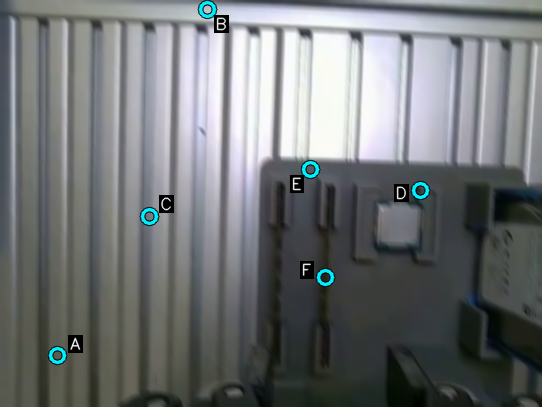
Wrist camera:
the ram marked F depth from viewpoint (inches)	13
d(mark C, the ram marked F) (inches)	6
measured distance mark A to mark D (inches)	12
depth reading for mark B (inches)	14
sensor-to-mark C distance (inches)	14
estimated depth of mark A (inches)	14
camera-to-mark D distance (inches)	13
